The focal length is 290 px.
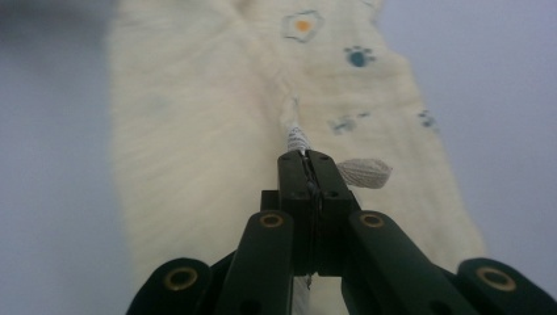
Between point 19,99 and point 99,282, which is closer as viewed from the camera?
point 99,282

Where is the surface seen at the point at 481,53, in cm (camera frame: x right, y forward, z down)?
(13.4, 18.6, -6.8)

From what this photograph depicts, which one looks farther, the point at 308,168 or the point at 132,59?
the point at 132,59

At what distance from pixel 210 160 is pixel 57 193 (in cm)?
8.6

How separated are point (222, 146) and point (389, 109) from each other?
3.90 inches

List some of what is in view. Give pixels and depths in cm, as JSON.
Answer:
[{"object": "white label", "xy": [364, 172], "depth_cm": 14.2}, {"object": "cloth", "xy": [197, 118], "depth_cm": 17.2}]

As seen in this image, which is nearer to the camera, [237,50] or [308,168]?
[308,168]

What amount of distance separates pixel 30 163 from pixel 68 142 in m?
0.023

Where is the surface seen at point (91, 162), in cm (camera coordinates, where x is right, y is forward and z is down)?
(-10.8, 16.3, 0.3)

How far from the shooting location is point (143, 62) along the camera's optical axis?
0.629ft

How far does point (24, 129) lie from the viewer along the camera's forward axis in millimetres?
173

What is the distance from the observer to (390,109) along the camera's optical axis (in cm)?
16.6

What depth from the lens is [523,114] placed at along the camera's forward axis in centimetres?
16.5

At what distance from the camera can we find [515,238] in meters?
0.137

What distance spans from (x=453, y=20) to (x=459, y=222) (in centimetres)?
14.8

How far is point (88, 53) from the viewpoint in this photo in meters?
0.198

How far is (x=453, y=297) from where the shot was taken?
0.047 m

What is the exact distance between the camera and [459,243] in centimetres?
12.3
